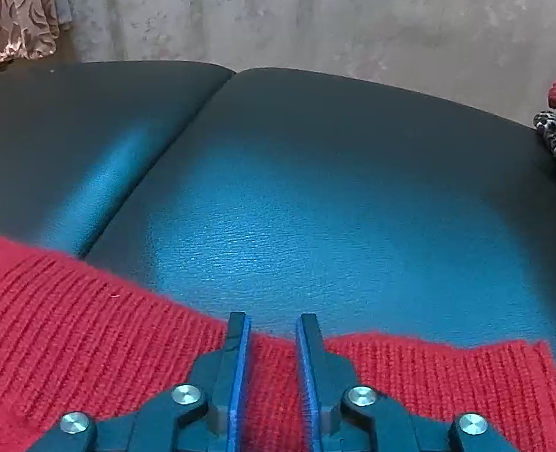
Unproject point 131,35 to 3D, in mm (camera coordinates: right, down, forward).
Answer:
(-269, -352, 569)

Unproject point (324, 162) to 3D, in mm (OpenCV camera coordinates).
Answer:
(32, -43, 245)

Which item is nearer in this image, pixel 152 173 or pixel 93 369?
pixel 93 369

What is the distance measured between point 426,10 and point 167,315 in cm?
50.5

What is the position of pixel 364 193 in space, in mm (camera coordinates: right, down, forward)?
(54, -20, 223)

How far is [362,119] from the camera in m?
0.289

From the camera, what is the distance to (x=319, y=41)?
1.637 feet

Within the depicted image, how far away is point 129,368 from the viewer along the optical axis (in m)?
0.116

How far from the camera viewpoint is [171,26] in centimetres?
53.9

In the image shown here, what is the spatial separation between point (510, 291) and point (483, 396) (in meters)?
0.081

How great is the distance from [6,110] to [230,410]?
429 millimetres

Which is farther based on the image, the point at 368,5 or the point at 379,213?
the point at 368,5

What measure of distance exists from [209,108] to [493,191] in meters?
0.236

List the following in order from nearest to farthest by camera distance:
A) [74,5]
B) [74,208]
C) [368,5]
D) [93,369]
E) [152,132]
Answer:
[93,369] → [74,208] → [152,132] → [368,5] → [74,5]

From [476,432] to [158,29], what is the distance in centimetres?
67.3

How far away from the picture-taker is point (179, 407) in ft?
0.243

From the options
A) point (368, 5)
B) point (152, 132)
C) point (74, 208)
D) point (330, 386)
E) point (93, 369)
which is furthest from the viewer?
point (368, 5)

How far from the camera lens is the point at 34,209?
20.9cm

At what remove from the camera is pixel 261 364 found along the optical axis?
12.6 cm

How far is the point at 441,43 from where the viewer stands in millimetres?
442

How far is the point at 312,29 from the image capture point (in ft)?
1.605

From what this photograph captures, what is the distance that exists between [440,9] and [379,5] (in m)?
0.088

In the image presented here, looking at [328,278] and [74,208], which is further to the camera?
[74,208]
